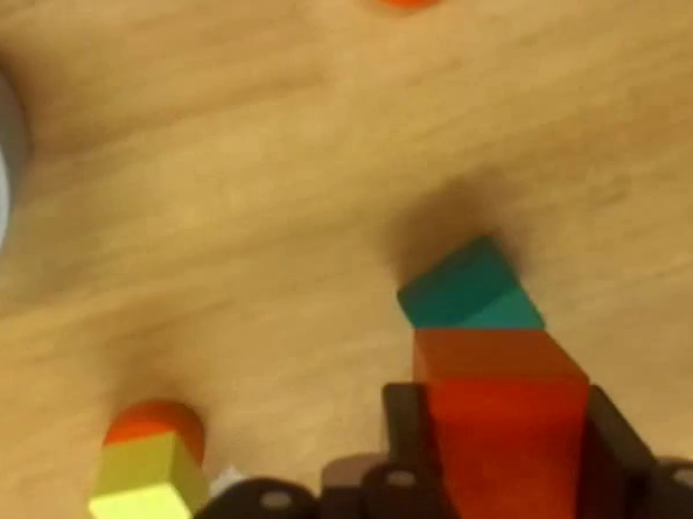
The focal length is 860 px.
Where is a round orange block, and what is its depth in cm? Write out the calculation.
Pixel: (149, 418)
Edge pixels: (115, 418), (204, 436)
Apparent span = √((204 − 115)² + (436 − 418)²) = 91 px
Actual span ≈ 3.4 cm
Depth = focal length × actual span ÷ apparent span = 860 × 3.4 ÷ 91 = 32.1 cm
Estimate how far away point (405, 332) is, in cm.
32.5
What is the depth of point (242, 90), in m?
0.278
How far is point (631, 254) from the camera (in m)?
0.318
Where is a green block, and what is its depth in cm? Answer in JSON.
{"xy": [466, 295], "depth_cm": 28.5}
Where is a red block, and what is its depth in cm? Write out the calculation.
Pixel: (506, 386)
Edge pixels: (434, 432), (582, 434)
Apparent span = √((582 − 434)² + (434 − 432)²) = 148 px
Actual span ≈ 2.7 cm
Depth = focal length × actual span ÷ apparent span = 860 × 2.7 ÷ 148 = 15.7 cm
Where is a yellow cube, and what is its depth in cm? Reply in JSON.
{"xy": [149, 493], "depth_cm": 28.0}
